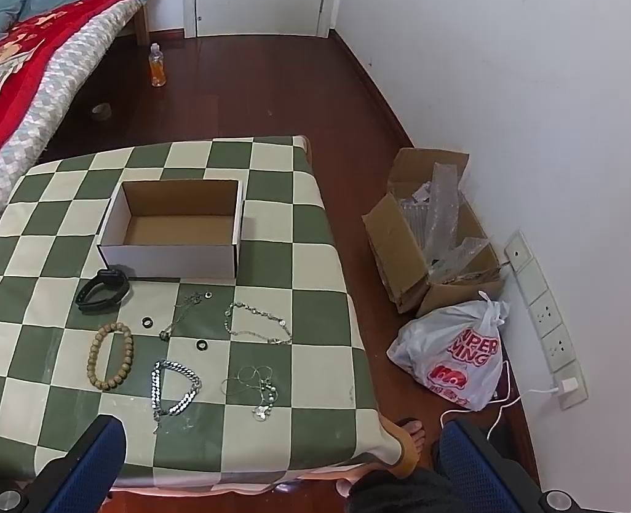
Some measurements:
The range from the camera to the open carton at (432, 237) is 1.077 meters.
The estimated depth of the surface at (362, 315) from the camera is 1.025 meters.
Relative to the camera, the surface at (296, 127) sits at a depth of 1.535 meters.
Between the white plastic bag at (460, 353) and the surface at (457, 451), the one more in the foreground is the surface at (457, 451).
The surface at (130, 264) is at a depth of 0.458 meters.
Relative to the camera, the surface at (293, 416) sits at a depth of 0.403 meters.
The picture puts the surface at (182, 502) at a depth of 0.651 meters.
